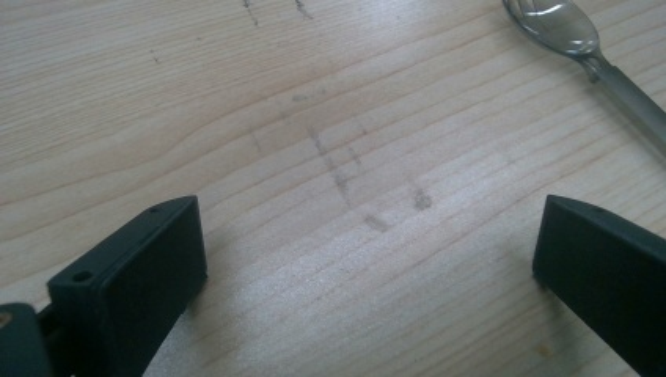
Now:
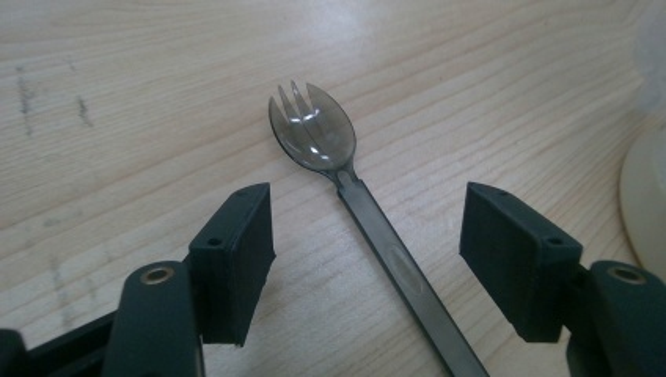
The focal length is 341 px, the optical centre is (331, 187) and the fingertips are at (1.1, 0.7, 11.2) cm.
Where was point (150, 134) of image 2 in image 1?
[371, 26]
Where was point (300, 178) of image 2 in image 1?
[537, 69]
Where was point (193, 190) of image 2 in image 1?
[430, 76]
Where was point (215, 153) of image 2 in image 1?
[442, 44]
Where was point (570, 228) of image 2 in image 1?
out of view
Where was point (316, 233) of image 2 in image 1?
[568, 118]
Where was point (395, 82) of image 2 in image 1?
out of view
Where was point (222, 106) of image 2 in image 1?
[436, 3]
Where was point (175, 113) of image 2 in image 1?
[389, 9]
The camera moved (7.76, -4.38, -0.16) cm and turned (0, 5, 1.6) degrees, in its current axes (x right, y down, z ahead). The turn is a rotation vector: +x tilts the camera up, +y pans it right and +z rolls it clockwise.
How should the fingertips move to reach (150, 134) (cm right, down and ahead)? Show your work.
In image 1: (371, 26)
Lens distortion: small
Without the rotation = (371, 26) rotated by (0, -5, -1.6) degrees = (337, 26)
Shift in x = 337 - 150 = 187 px
Pixels from centre = 337 - 331 = 6 px
Depth = (focal length * move right - pixels from centre * move ahead) / shift = (341 * 7.76 - 6 * (-0.16)) / 187 = (2646.16 - (-0.96)) / 187 = 2647.12 / 187 = 14.2 cm
Right of the camera = (x - centre x) * depth / focal length = (150 - 331) * 14.2 / 341 = -7.5 cm
Down from the camera = (y - centre y) * depth / focal length = (134 - 187) * 14.2 / 341 = -2.2 cm
From the fingertips = (right, down, depth) - fingertips = (-7.5, -2.2, 14.2) - (1.1, 0.7, 11.2) = (-8.6, -2.9, 3.0) cm
If I closed now, would that point be between the fingertips? no
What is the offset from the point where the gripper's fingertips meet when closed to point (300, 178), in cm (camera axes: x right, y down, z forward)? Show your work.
In image 1: (537, 69)
Lens distortion: small
Without the rotation = (537, 69) rotated by (0, -5, -1.6) degrees = (495, 69)
Shift in x = 495 - 300 = 195 px
Pixels from centre = 495 - 331 = 164 px
Depth = (focal length * move right - pixels from centre * move ahead) / shift = (341 * 7.76 - 164 * (-0.16)) / 195 = (2646.16 - (-26.24)) / 195 = 2672.4 / 195 = 13.7 cm
Right of the camera = (x - centre x) * depth / focal length = (300 - 331) * 13.7 / 341 = -1.2 cm
Down from the camera = (y - centre y) * depth / focal length = (178 - 187) * 13.7 / 341 = -0.4 cm
From the fingertips = (right, down, depth) - fingertips = (-1.2, -0.4, 13.7) - (1.1, 0.7, 11.2) = (-2.3, -1.1, 2.5) cm
If I closed now, would that point be between the fingertips? no
